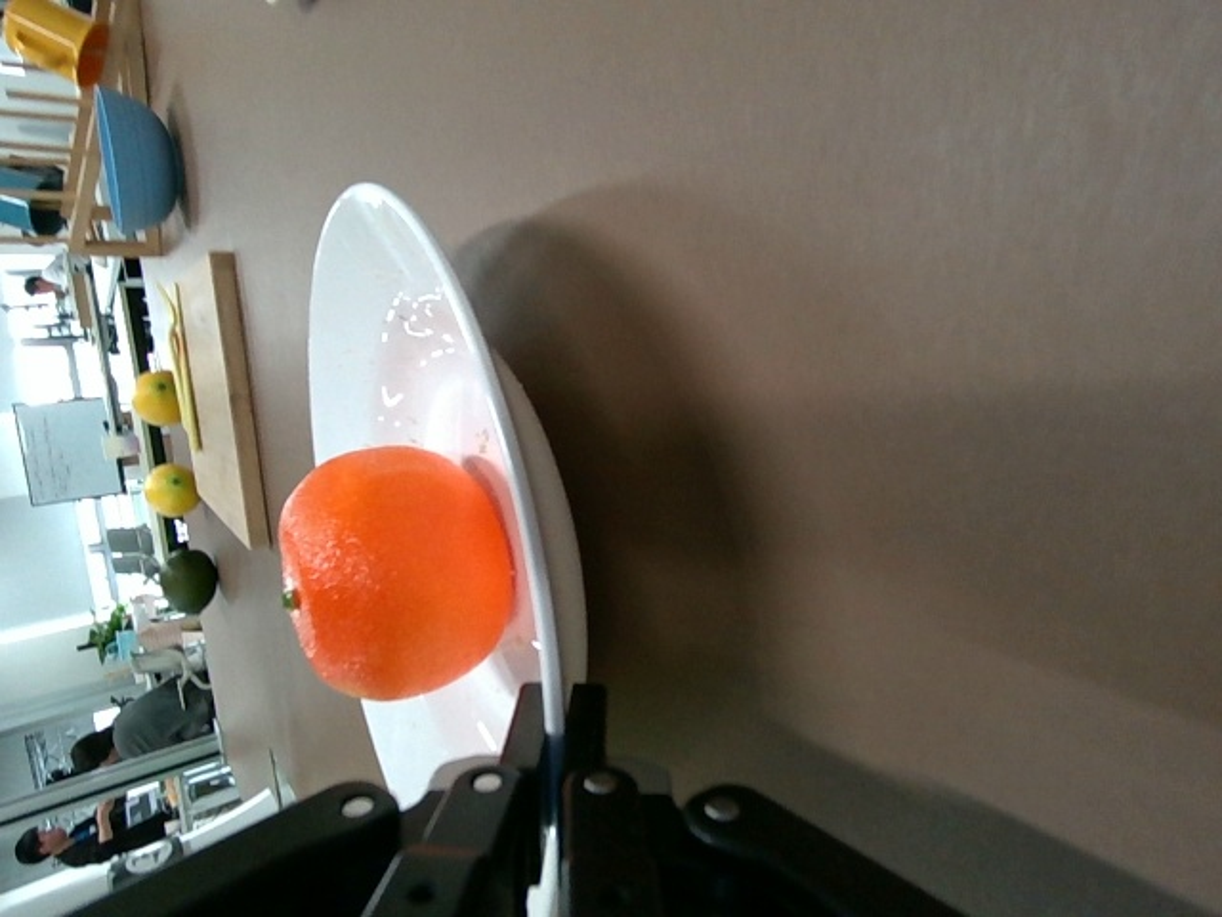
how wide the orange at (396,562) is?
Maybe 2.3 inches.
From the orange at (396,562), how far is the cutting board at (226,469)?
~21.6 inches
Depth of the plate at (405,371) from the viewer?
I'd estimate 9.7 inches.
